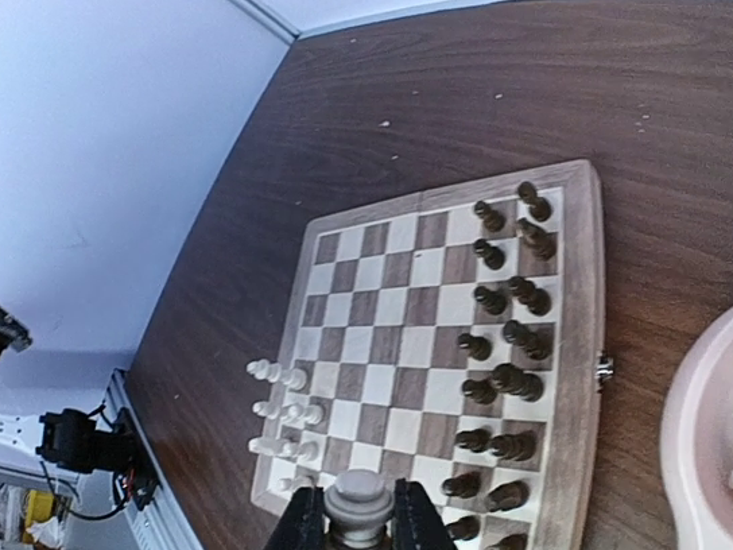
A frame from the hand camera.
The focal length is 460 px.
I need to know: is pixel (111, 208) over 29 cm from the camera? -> Yes.
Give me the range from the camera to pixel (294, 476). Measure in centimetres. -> That's 36.0 cm.
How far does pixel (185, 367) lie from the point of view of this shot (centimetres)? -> Roughly 59.1 cm.
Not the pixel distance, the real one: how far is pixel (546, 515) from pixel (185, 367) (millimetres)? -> About 509 mm apart.
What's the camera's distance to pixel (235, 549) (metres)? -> Roughly 0.408 m.
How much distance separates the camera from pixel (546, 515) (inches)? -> Roughly 8.9 in.
